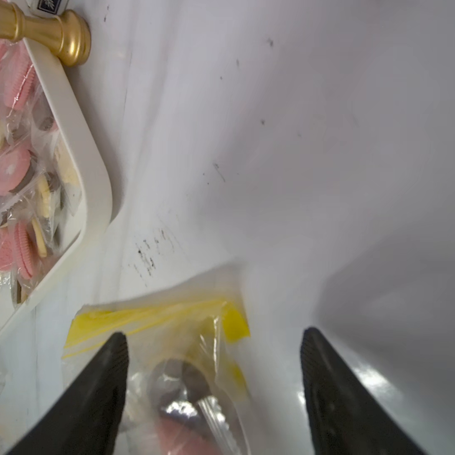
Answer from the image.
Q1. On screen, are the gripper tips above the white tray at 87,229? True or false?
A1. False

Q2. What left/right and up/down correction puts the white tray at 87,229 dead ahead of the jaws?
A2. Left by 6.5 centimeters and up by 0.7 centimeters

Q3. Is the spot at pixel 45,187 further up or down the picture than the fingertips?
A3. Up

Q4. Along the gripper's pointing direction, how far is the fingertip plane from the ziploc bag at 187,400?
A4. 0.8 centimeters

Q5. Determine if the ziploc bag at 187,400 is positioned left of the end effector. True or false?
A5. True

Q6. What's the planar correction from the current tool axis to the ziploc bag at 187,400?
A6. Left by 1.0 centimeters and down by 3.9 centimeters

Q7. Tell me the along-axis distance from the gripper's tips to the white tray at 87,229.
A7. 6.0 centimeters

